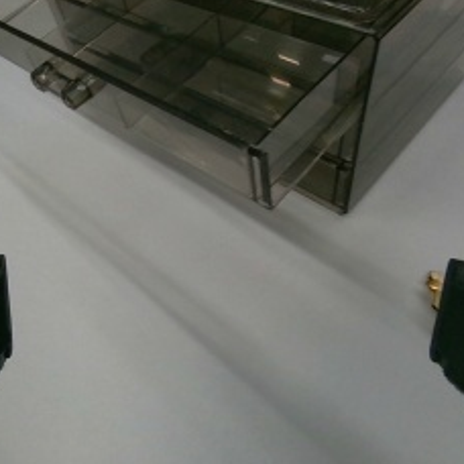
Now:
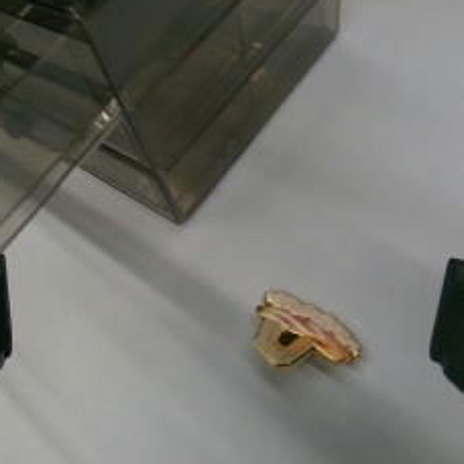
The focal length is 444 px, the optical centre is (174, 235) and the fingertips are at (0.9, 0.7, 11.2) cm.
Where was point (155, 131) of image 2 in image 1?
[366, 131]
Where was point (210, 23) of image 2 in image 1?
[413, 59]
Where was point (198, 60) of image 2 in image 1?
[402, 84]
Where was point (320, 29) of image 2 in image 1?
[457, 72]
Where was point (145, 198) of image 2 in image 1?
[315, 191]
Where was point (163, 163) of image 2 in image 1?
[360, 159]
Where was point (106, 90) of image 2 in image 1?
[348, 94]
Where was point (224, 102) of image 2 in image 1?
[400, 119]
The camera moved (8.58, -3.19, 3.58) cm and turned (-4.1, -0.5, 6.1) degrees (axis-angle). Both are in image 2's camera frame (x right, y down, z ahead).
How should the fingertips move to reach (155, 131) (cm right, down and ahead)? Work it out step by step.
In image 1: (366, 131)
Lens distortion: small
Corrected for the turn = (366, 131) rotated by (4.1, 0.5, -6.1) degrees = (361, 76)
Disparity in x = 361 - 155 = 206 px
Pixels from centre = 361 - 174 = 187 px
Depth = (focal length * move right - pixels from centre * move ahead) / disparity = (444 * 8.58 - 187 * 3.58) / 206 = (3809.52 - 669.46) / 206 = 3140.06 / 206 = 15.2 cm
Right of the camera = (x - centre x) * depth / focal length = (155 - 174) * 15.2 / 444 = -0.7 cm
Down from the camera = (y - centre y) * depth / focal length = (131 - 235) * 15.2 / 444 = -3.6 cm
Offset = (right, down, depth) - fingertips = (-0.7, -3.6, 15.2) - (0.9, 0.7, 11.2) = (-1.6, -4.3, 4.0) cm
Between the fingers? no
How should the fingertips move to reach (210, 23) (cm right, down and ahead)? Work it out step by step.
In image 1: (413, 59)
Lens distortion: small
Corrected for the turn = (413, 59) rotated by (4.1, 0.5, -6.1) degrees = (404, -6)
Disparity in x = 404 - 210 = 194 px
Pixels from centre = 404 - 174 = 230 px
Depth = (focal length * move right - pixels from centre * move ahead) / disparity = (444 * 8.58 - 230 * 3.58) / 194 = (3809.52 - 823.4) / 194 = 2986.12 / 194 = 15.4 cm
Right of the camera = (x - centre x) * depth / focal length = (210 - 174) * 15.4 / 444 = 1.2 cm
Down from the camera = (y - centre y) * depth / focal length = (23 - 235) * 15.4 / 444 = -7.4 cm
Offset = (right, down, depth) - fingertips = (1.2, -7.4, 15.4) - (0.9, 0.7, 11.2) = (0.3, -8.1, 4.2) cm
Between the fingers? no
